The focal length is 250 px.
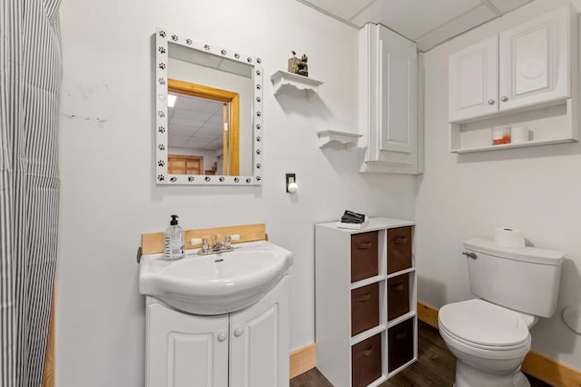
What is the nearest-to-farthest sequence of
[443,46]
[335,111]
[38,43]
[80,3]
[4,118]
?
[4,118], [38,43], [80,3], [335,111], [443,46]

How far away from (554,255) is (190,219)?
1.98m

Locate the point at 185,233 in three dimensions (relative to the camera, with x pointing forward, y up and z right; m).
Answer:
(1.21, -0.19, -0.52)

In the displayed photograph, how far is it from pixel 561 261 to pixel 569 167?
0.57m

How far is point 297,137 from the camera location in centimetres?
159

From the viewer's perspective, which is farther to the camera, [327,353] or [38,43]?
[327,353]

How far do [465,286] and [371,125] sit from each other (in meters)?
1.44

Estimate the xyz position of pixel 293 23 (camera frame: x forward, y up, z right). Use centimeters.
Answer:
(156, 109, 2)

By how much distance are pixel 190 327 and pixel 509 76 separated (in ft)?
7.39

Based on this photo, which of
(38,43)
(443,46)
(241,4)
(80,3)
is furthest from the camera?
(443,46)

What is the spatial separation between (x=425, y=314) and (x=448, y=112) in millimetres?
1712

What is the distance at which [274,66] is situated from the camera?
149 cm

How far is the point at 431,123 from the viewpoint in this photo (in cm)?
218

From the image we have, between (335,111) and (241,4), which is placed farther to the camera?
(335,111)

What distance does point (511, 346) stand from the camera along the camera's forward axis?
116cm

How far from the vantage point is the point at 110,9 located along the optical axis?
1.05 metres

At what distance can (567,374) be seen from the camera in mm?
1488

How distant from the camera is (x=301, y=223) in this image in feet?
5.29

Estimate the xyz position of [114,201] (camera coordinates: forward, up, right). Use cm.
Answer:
(107, -4, -77)

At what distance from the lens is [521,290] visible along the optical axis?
1438 millimetres

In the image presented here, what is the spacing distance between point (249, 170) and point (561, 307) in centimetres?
202

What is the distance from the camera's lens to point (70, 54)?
3.22ft

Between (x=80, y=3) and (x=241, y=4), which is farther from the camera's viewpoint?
(x=241, y=4)
